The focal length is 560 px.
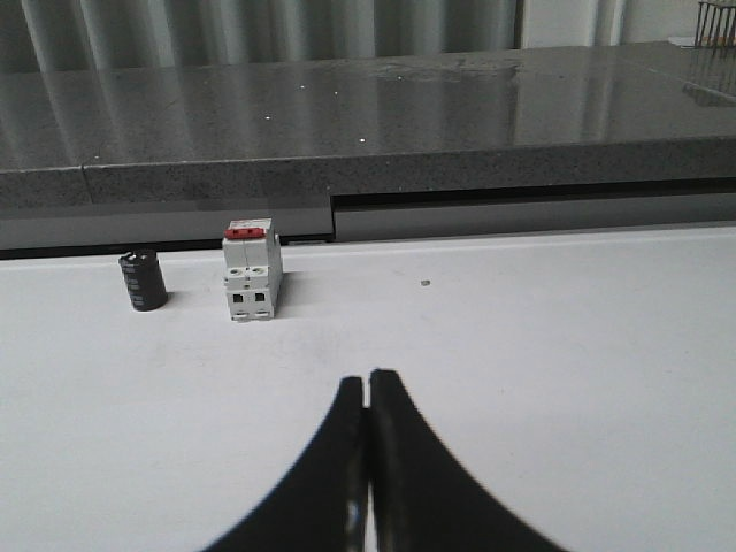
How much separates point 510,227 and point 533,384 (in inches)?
9.57

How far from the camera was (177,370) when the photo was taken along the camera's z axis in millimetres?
416

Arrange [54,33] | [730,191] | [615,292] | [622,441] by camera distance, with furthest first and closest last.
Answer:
[54,33], [730,191], [615,292], [622,441]

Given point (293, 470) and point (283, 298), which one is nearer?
point (293, 470)

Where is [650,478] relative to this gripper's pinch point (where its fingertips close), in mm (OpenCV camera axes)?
(153, 86, 195)

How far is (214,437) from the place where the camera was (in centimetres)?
35.5

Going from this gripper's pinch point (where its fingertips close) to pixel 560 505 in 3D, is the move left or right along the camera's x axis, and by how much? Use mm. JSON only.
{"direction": "right", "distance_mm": 100}

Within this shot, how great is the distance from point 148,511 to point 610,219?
0.498 metres

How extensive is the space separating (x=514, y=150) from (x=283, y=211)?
0.236 meters

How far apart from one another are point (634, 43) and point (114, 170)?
37.73 inches

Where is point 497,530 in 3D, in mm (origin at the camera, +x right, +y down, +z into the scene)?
(15, 30, 63)

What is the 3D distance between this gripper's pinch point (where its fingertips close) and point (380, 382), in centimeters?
1.0

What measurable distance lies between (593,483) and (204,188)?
0.411 m

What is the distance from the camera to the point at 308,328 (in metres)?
0.455

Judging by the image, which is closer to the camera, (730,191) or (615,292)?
(615,292)

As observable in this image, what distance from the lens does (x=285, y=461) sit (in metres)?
0.335

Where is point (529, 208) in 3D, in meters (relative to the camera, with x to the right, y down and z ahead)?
(0.170, -0.055, 0.583)

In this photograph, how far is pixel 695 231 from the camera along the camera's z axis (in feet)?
1.892

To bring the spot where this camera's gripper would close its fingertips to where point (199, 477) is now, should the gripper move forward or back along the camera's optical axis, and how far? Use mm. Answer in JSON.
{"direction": "forward", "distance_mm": 211}

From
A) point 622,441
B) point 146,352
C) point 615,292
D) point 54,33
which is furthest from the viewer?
point 54,33

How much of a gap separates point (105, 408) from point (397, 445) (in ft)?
1.158

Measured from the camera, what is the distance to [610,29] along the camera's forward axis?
3.460 feet

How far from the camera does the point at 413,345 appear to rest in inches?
16.89

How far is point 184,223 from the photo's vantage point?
581 mm

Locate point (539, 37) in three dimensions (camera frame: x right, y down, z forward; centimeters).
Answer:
(32.4, -41.6, 105.5)

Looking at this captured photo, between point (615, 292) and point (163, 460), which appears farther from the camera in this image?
point (615, 292)

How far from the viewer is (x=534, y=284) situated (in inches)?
19.70
